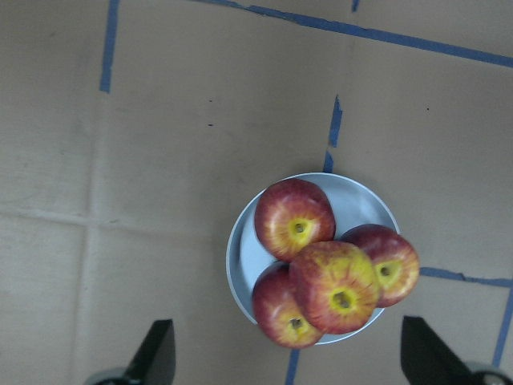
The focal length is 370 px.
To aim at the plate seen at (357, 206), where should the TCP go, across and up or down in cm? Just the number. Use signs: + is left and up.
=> [-9.1, +1.7]
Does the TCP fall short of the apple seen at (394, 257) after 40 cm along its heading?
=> No.
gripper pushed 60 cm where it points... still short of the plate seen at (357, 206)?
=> No.
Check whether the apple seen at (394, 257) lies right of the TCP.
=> Yes.
